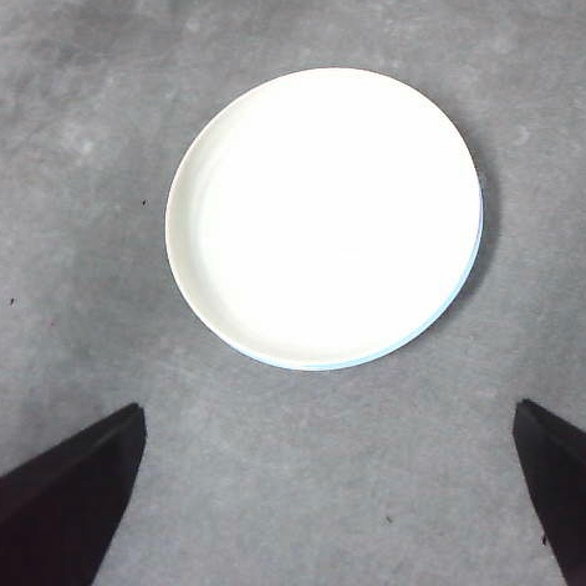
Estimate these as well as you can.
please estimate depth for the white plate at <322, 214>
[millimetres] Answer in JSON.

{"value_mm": 384}

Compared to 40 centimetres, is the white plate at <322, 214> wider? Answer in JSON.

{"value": false}

